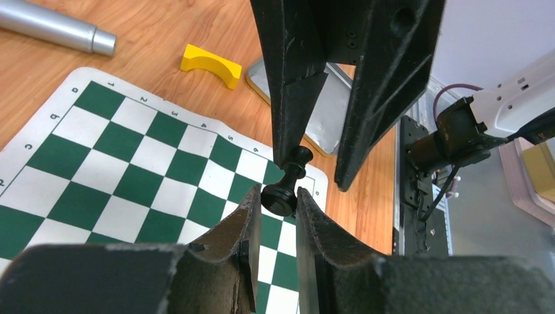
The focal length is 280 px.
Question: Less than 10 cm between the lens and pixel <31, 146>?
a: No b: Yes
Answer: a

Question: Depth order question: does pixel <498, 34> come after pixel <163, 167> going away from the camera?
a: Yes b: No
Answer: a

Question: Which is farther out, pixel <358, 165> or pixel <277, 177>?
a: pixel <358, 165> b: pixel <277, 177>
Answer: b

